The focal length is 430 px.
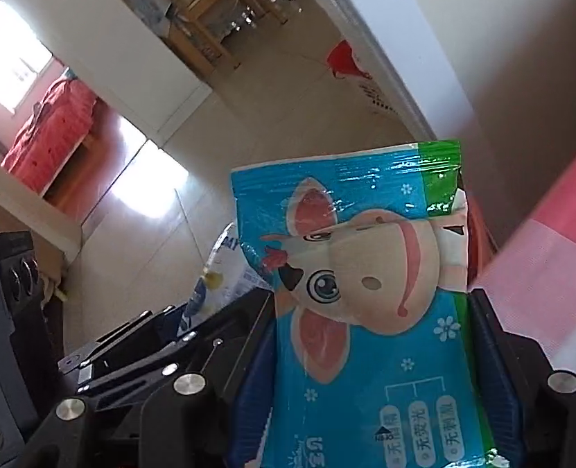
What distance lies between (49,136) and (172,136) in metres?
1.902

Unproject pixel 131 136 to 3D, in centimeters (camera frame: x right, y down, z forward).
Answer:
(-111.6, -63.9, 277.8)

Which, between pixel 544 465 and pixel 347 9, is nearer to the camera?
pixel 544 465

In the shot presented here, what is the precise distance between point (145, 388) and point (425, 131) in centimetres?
32.6

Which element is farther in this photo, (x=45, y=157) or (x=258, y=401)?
(x=45, y=157)

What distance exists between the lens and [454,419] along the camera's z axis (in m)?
0.094

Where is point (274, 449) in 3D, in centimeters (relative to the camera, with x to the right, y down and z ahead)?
(-0.6, 5.5, 10.0)

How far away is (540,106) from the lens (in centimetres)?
45.9

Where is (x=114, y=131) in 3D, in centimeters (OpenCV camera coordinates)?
(-145.8, -78.9, 321.6)

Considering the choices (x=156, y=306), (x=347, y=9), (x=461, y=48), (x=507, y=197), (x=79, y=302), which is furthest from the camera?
(x=79, y=302)

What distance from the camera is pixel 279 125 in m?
1.546

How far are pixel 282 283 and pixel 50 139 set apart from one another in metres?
3.958

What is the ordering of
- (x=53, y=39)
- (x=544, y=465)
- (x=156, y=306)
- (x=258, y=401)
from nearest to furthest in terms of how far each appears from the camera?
(x=544, y=465)
(x=258, y=401)
(x=156, y=306)
(x=53, y=39)

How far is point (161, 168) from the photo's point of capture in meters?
2.095

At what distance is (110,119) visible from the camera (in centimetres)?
353.6

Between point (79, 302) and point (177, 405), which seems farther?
point (79, 302)

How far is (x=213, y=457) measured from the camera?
0.073m

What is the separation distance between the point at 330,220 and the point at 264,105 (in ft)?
5.532

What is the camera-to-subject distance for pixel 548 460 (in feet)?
0.199

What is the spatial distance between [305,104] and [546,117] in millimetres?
1123

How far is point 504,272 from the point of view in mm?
157

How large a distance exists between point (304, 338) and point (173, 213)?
1.706 metres

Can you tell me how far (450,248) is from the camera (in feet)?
0.358
